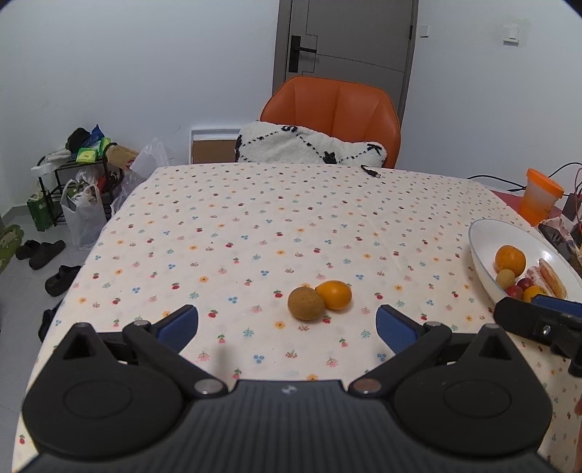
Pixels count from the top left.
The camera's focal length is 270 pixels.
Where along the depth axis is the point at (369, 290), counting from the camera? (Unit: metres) 0.237 m
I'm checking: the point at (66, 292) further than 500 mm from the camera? Yes
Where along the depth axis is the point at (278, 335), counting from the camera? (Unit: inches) 7.6 in
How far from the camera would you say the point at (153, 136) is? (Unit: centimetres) 146.4 cm
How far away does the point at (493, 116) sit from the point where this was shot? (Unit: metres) 0.854 m
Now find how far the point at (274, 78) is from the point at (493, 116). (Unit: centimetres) 120.4 cm
